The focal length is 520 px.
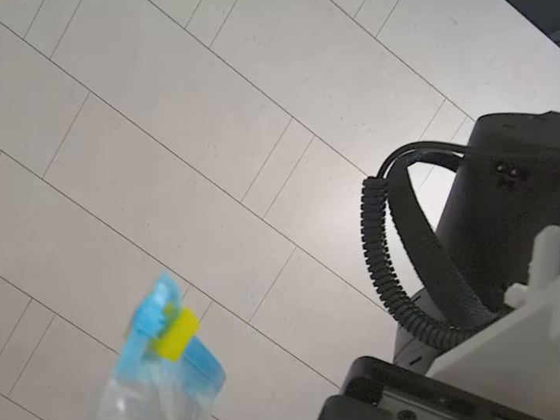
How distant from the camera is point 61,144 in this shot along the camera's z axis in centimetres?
62.3

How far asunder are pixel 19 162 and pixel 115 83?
0.482 feet

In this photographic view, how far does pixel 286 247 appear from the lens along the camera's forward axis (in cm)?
71.2

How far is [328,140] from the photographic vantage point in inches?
28.60

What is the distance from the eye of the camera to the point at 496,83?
791 millimetres

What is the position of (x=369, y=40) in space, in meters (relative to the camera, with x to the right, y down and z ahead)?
(0.092, -0.181, 0.739)

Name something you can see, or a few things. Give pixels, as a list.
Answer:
- yellow slider [175,332]

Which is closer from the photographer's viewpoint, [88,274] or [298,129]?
[88,274]

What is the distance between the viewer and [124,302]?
2.118 feet

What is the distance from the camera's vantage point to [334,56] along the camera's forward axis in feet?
2.382

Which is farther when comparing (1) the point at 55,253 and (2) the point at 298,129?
(2) the point at 298,129

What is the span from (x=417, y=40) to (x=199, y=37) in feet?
0.877

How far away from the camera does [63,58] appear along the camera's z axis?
0.625 m

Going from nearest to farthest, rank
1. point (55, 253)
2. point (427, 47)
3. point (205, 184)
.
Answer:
1. point (55, 253)
2. point (205, 184)
3. point (427, 47)

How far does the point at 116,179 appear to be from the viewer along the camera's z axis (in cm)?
64.3

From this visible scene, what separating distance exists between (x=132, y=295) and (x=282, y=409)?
0.839 feet

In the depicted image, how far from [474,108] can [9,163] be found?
0.585 meters

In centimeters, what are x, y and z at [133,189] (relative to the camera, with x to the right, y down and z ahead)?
(-18.4, -2.5, 65.0)
